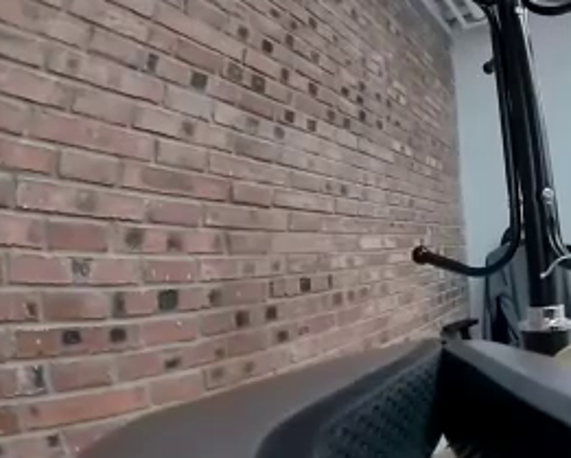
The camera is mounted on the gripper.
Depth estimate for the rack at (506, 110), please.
Around 11.4in
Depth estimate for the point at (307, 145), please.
Around 38.9in
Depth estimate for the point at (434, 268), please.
Around 59.0in
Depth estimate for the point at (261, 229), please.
Around 34.6in
